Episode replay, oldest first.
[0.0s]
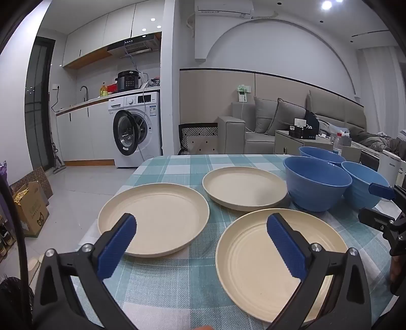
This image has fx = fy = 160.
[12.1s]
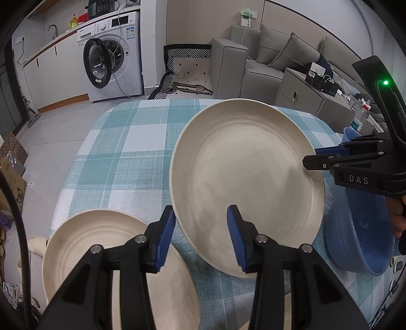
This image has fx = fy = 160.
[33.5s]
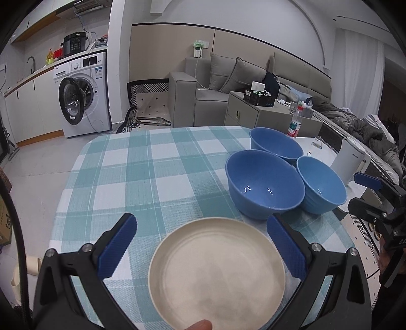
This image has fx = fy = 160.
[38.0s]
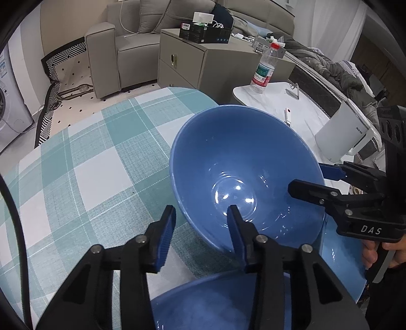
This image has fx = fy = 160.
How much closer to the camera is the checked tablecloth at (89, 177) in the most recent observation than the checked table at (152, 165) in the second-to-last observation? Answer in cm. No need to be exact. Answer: 22 cm
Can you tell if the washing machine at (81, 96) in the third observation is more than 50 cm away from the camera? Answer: Yep
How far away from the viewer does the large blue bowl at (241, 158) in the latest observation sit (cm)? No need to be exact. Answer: 20 cm
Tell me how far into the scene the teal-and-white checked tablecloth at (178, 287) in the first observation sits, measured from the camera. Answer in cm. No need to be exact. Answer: 14 cm
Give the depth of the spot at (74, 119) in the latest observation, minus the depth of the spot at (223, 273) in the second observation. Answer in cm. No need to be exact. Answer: 61 cm
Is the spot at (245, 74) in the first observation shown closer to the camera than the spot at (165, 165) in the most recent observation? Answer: Nope
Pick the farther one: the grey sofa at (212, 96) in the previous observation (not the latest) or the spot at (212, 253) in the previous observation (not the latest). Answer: The grey sofa at (212, 96) in the previous observation (not the latest)
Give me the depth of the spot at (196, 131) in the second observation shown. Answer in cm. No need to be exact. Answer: 15 cm
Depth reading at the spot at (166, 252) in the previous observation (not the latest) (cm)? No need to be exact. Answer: 21 cm
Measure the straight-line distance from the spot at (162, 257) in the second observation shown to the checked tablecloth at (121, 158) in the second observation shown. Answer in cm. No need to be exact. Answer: 21 cm
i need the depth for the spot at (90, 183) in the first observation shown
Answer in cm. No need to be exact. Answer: 135 cm
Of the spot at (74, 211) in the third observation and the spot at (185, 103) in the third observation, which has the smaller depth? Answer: The spot at (74, 211) in the third observation
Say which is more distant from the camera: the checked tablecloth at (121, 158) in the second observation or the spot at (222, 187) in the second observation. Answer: The checked tablecloth at (121, 158) in the second observation
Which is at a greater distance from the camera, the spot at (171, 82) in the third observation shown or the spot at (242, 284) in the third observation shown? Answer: The spot at (171, 82) in the third observation shown
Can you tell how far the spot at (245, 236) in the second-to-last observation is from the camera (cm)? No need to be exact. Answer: 25 cm
